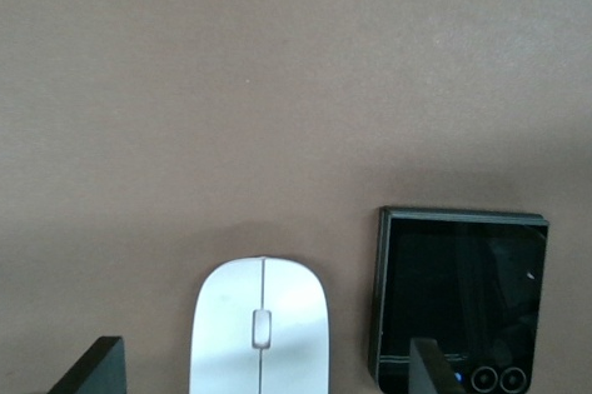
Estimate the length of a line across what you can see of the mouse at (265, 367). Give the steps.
Real size ≈ 5.5 cm
Opposite edges: (190, 367), (328, 367)
Size in pixels = 328 - 190 = 138 px
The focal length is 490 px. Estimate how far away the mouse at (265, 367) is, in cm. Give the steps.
Distance = focal length * real size / size in pixels = 490 * 5.5 / 138 = 19.5 cm
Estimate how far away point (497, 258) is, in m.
0.207
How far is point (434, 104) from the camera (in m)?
0.214
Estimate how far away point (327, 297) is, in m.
0.216
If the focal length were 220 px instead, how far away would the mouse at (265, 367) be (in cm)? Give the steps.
Distance = focal length * real size / size in pixels = 220 * 5.5 / 138 = 8.8 cm
